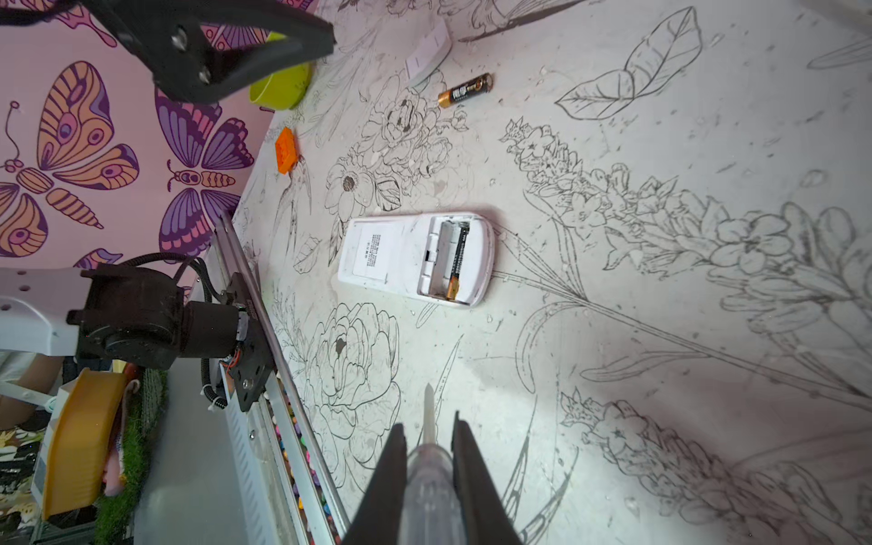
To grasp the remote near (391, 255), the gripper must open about 5.4 cm.
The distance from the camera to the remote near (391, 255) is 22.5 cm.
